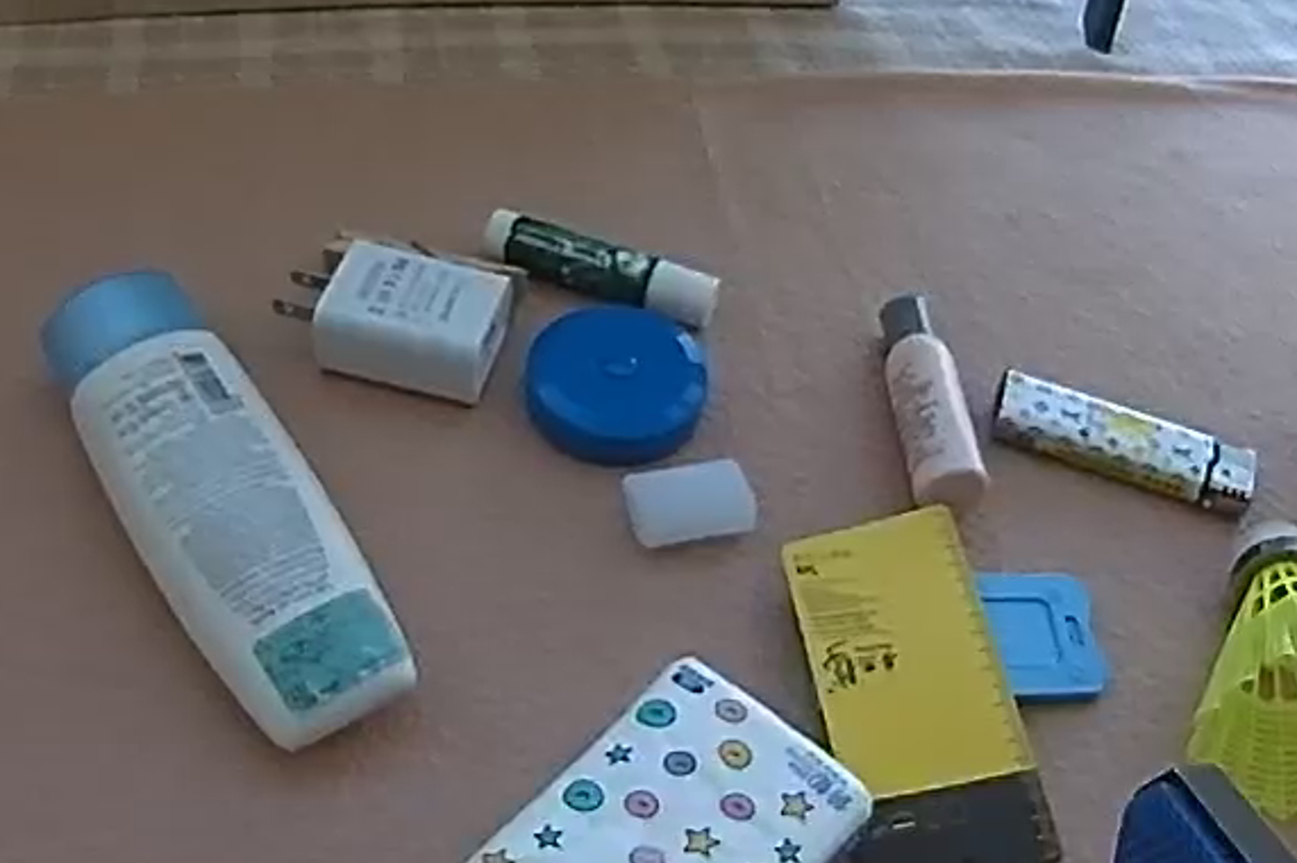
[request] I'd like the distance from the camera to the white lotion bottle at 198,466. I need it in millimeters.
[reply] Approx. 328 millimeters
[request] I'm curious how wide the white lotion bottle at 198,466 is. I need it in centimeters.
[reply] Approx. 4.6 centimeters
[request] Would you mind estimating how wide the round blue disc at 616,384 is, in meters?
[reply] Approx. 0.050 meters
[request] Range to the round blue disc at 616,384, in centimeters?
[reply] Approx. 37.5 centimeters
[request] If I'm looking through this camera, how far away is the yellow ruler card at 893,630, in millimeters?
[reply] Approx. 328 millimeters
